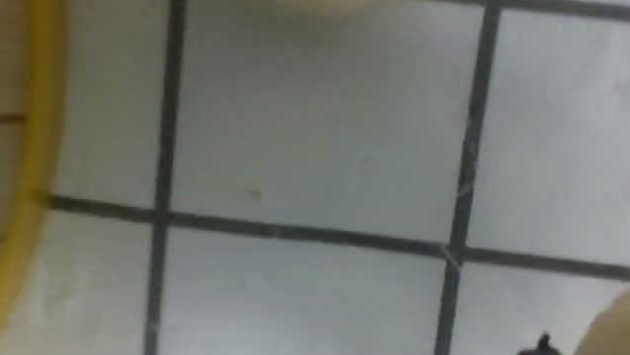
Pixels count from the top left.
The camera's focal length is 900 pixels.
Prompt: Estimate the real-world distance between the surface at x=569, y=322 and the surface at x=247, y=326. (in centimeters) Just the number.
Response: 5.4

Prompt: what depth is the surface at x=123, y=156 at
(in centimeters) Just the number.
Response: 15.0

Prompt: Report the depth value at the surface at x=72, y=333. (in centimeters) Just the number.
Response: 15.4

